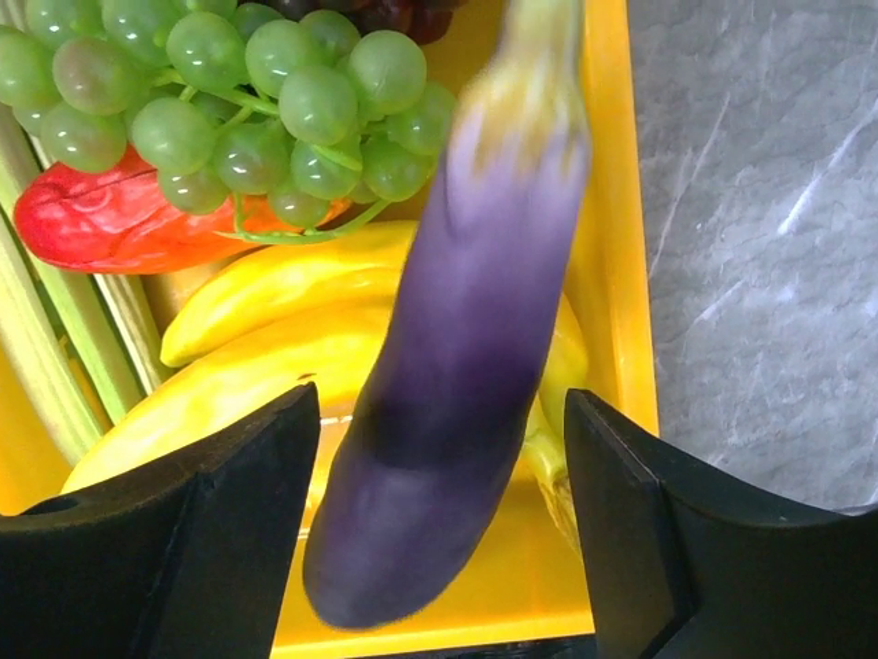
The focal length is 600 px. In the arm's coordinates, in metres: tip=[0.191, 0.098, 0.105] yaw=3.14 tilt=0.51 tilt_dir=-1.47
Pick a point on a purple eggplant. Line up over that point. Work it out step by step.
Purple eggplant: at (463, 343)
Where the gripper would land: (441, 401)
Gap right in the picture ≈ 0.006 m
Gap up in the picture ≈ 0.023 m
Picture right, in the arm's axes = (cos(yaw), sin(yaw)) = (cos(3.14), sin(3.14)) = (-1.000, 0.002)
Picture up, in the arm's axes = (-sin(yaw), cos(yaw)) = (-0.002, -1.000)
Move = gap right × picture right + gap up × picture up = 0.006 × (-1.000, 0.002) + 0.023 × (-0.002, -1.000) = (-0.006, -0.023) m
Goal = tip + move = (0.191, 0.098) + (-0.006, -0.023) = (0.185, 0.075) m
Length of the move = √((-0.006)² + (-0.023)²) = 0.024 m
Already lined up (within 0.02 m)? 0.024 ≥ 0.02, so no
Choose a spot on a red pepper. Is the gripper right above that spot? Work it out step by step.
Red pepper: at (106, 220)
Where the gripper would land: (441, 401)
Gap right in the picture ≈ -0.106 m
Gap up in the picture ≈ 0.038 m
Picture right, in the arm's axes = (cos(yaw), sin(yaw)) = (cos(3.14), sin(3.14)) = (-1.000, 0.002)
Picture up, in the arm's axes = (-sin(yaw), cos(yaw)) = (-0.002, -1.000)
Move = gap right × picture right + gap up × picture up = -0.106 × (-1.000, 0.002) + 0.038 × (-0.002, -1.000) = (0.106, -0.038) m
Goal = tip + move = (0.191, 0.098) + (0.106, -0.038) = (0.297, 0.060) m
Length of the move = √(0.106² + (-0.038)²) = 0.113 m
Lined up (within 0.02 m)? 0.113 ≥ 0.02, so no
